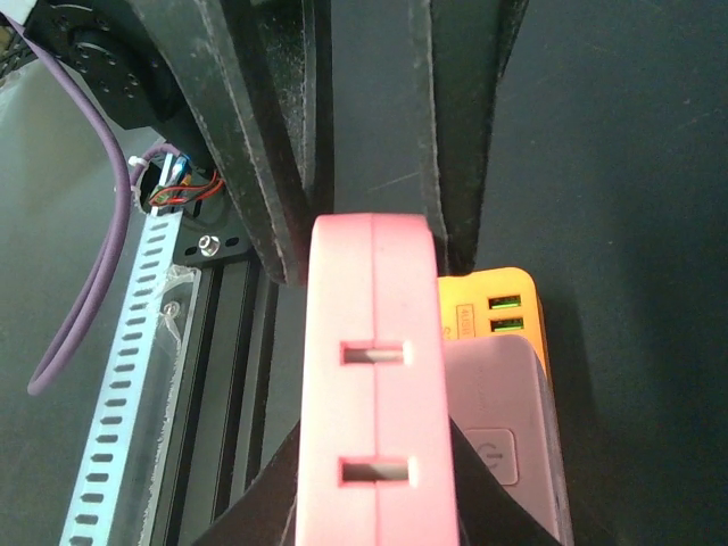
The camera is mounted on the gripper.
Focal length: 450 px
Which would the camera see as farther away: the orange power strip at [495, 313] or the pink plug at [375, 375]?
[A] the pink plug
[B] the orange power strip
B
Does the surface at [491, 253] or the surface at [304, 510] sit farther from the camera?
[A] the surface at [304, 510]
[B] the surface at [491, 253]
B
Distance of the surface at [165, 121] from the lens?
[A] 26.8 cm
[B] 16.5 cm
A
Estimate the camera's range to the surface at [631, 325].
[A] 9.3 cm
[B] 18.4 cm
B
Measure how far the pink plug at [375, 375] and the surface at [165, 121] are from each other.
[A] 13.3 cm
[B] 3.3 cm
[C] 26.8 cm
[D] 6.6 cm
C
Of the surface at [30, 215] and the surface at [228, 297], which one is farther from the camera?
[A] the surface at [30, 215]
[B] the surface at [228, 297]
A
